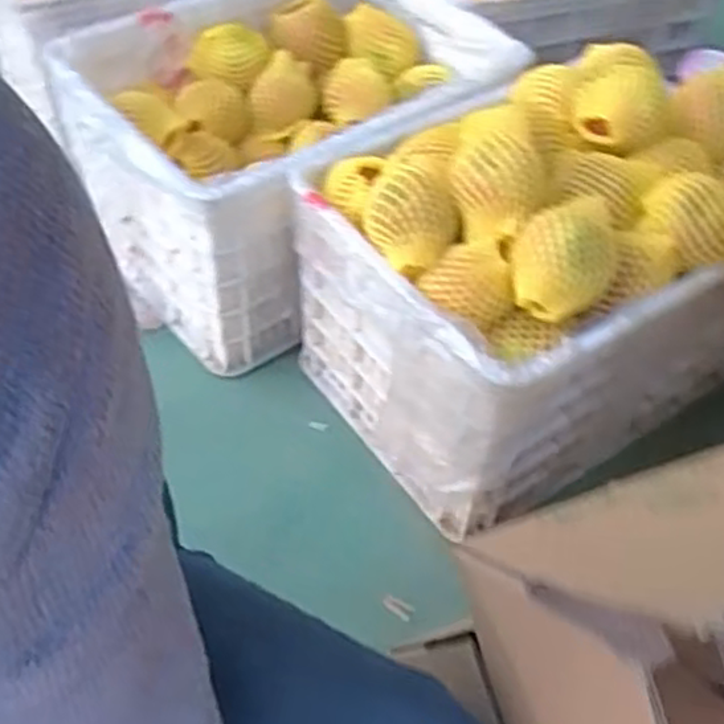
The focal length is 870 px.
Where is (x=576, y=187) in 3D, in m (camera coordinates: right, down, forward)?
(0.210, -0.170, 0.838)

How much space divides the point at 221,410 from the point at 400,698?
69.2 cm

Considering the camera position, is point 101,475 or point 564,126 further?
point 564,126

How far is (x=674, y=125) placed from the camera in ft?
2.947

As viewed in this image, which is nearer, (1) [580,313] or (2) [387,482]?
(1) [580,313]

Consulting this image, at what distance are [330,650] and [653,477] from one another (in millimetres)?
186

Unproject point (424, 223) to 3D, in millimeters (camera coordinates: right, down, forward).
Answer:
(57, -126, 784)

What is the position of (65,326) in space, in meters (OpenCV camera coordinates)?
(-0.058, -0.007, 0.173)

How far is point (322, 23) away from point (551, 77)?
0.340 meters

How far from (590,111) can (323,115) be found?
360 millimetres

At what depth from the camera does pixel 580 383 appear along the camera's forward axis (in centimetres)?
80.2

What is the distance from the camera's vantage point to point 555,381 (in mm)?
763

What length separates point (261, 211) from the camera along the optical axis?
88.6 cm

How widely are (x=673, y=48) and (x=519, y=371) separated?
0.910m

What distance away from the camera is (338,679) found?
0.390m

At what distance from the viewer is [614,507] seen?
0.417 m

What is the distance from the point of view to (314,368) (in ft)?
3.534

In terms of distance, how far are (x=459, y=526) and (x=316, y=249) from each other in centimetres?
32.5

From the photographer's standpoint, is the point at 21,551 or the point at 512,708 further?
the point at 512,708

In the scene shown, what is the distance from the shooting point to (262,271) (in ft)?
3.280

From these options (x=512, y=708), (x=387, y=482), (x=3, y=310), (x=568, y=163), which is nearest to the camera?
(x=3, y=310)

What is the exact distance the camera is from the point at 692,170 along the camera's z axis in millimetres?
863

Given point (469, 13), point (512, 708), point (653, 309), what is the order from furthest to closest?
point (469, 13), point (653, 309), point (512, 708)
